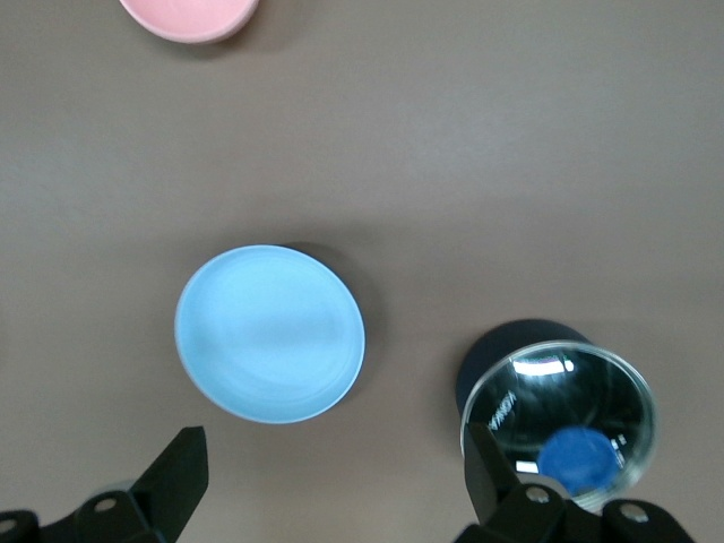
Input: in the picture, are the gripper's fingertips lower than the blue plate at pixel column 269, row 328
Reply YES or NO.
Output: YES.
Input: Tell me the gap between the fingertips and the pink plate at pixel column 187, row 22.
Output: Around 40.6 cm.
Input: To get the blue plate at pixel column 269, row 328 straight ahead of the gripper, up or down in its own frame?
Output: Down.
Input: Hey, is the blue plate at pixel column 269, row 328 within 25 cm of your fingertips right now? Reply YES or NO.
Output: NO.
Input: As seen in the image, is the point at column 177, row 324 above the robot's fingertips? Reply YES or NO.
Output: YES.
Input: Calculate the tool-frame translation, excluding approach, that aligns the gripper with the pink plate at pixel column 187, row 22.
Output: 15.1 cm left / 26.3 cm up.
